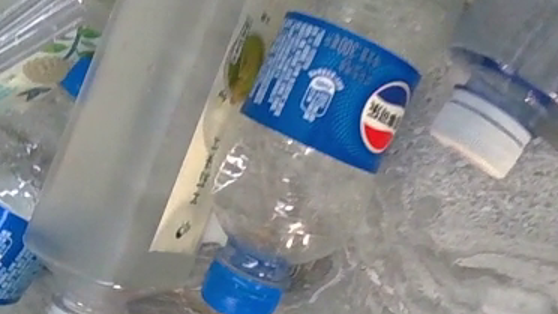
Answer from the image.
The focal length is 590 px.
Laying a cloth over one half of the frame, left or right, which half leaves the white cap located at <471, 126> covered?
Right.
To tow the white cap located at <471, 126> toward the nearer side edge of the picture, do you pull it right?
Yes.
